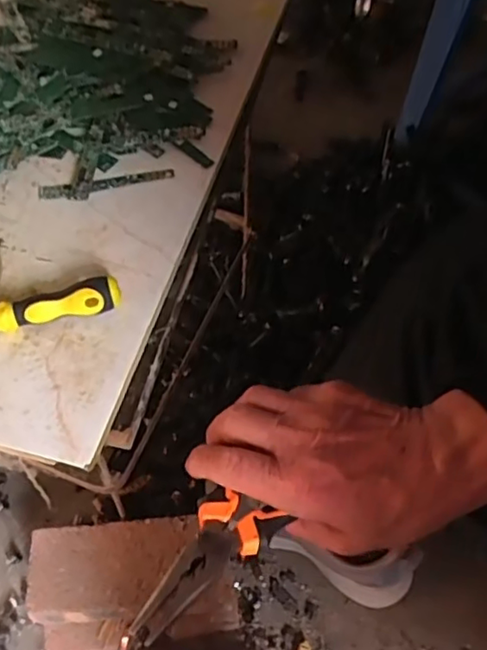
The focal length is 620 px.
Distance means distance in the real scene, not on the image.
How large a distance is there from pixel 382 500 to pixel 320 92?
0.948 m

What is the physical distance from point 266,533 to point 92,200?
10.75 inches

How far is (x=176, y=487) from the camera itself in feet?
2.468

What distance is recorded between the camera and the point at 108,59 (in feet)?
1.685

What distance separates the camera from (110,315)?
39.1 centimetres

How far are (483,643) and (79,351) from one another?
575 millimetres

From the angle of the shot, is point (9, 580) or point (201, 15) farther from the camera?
point (9, 580)

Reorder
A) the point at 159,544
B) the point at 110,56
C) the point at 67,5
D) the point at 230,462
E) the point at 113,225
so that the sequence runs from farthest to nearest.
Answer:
the point at 159,544 > the point at 67,5 > the point at 110,56 > the point at 113,225 > the point at 230,462

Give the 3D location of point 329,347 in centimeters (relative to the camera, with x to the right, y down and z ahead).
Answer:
(10.4, 3.0, 77.1)

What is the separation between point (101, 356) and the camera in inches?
14.77

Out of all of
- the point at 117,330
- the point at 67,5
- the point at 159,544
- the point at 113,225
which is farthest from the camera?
the point at 159,544

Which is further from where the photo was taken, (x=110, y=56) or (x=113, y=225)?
(x=110, y=56)

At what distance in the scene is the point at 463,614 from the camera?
680 millimetres

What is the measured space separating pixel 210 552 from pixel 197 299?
0.658m

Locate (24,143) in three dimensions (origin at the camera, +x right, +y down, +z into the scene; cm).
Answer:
(-16.9, -13.7, 48.6)

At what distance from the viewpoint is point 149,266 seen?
422 millimetres

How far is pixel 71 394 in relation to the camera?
1.166ft

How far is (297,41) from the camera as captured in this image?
1116mm

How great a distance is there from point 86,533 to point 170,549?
9.8cm

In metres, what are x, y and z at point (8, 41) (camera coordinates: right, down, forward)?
(-0.200, -0.236, 0.546)

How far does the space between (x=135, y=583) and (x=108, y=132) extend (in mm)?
431

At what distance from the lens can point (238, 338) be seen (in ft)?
2.804

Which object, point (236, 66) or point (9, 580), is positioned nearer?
point (236, 66)
